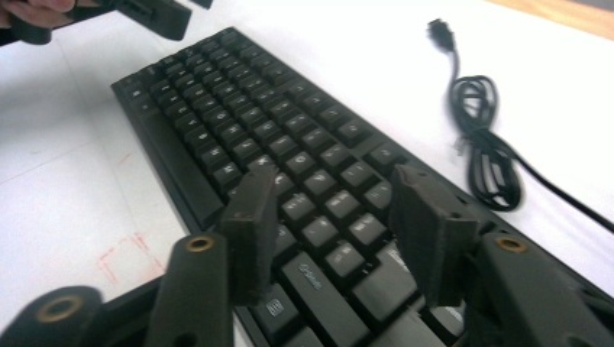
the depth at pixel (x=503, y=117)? roughly 0.223 m
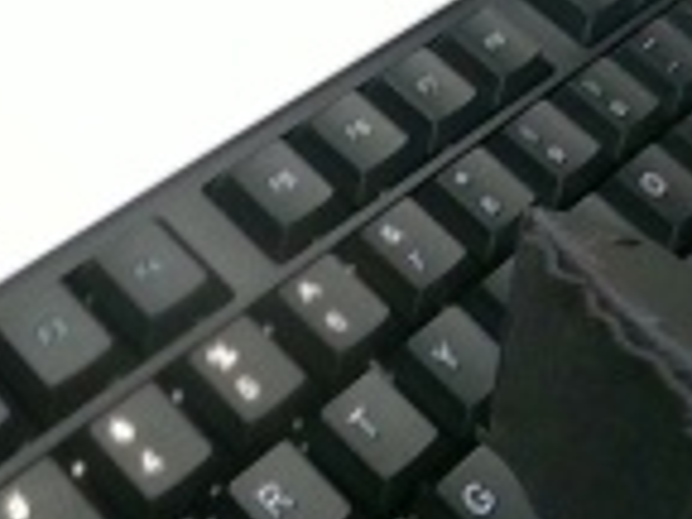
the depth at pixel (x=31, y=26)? roughly 0.213 m
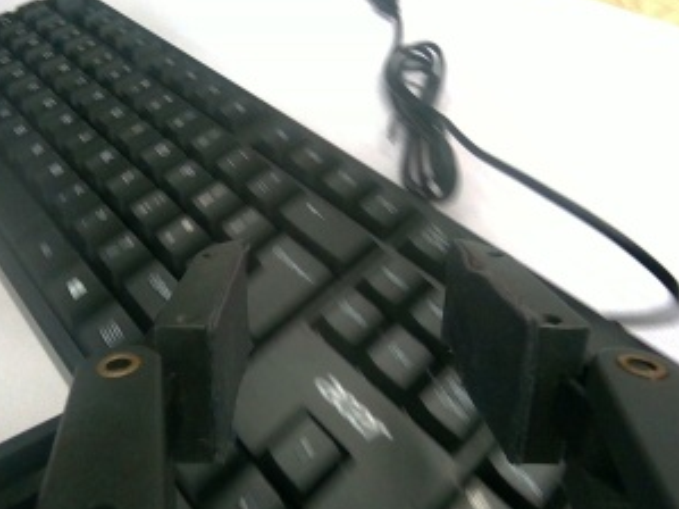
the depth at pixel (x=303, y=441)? roughly 0.130 m
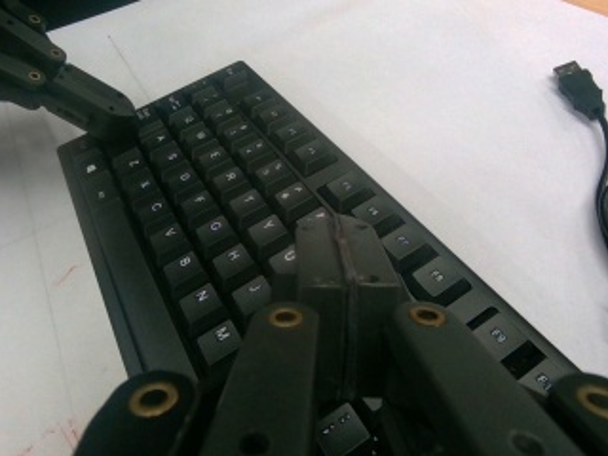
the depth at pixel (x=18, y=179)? roughly 0.245 m
